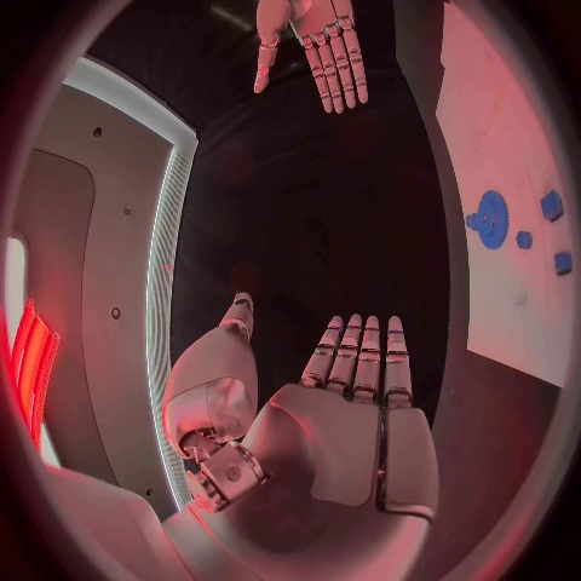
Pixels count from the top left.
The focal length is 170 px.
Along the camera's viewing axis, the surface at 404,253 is 51.4 cm out.
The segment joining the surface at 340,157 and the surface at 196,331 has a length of 120.2 cm.
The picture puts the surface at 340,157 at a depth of 67.9 cm.
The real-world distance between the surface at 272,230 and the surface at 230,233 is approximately 31.5 cm.
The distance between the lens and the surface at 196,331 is 102.0 cm.
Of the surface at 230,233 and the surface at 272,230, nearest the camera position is the surface at 272,230.
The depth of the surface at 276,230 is 79.4 cm.
